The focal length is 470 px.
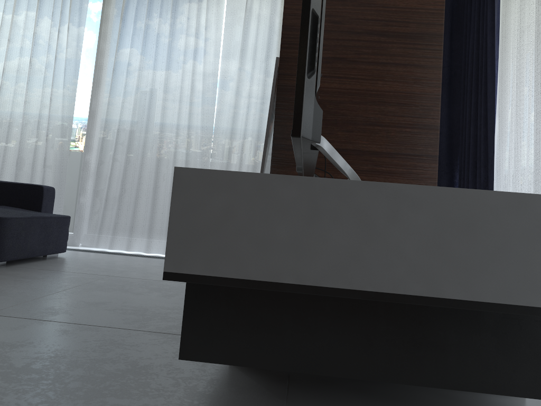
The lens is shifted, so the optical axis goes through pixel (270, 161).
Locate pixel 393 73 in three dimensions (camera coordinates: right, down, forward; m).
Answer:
(0.60, -0.43, 2.27)

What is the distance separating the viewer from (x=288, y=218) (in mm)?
818

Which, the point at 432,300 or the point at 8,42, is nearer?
the point at 432,300

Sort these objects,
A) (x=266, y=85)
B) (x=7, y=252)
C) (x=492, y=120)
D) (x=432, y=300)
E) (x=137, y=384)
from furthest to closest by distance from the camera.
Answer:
(x=266, y=85) → (x=492, y=120) → (x=7, y=252) → (x=137, y=384) → (x=432, y=300)

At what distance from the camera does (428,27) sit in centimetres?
229

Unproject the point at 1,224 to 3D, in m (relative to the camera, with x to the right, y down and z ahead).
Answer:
(-1.52, 0.36, 2.63)

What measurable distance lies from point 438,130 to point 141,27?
3.02m

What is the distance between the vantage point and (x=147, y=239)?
13.0ft

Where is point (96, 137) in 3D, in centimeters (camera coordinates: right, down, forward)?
(-154, -21, 413)

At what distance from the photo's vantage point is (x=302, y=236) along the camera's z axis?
0.81 metres

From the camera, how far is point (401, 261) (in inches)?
31.3

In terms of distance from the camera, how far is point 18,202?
11.4ft

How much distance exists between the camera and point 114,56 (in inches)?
163

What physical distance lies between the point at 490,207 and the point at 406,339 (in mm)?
337

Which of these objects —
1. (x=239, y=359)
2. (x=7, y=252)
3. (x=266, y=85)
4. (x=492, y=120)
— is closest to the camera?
(x=239, y=359)

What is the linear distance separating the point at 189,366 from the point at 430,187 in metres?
0.86

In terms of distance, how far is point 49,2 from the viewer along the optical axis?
14.4 ft

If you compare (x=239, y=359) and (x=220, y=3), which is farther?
(x=220, y=3)

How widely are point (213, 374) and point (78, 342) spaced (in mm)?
460

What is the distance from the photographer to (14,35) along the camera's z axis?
4317 mm

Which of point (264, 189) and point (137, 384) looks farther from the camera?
point (137, 384)

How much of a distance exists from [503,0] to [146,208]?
3.20 m

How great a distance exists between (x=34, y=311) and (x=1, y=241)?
1.10 m
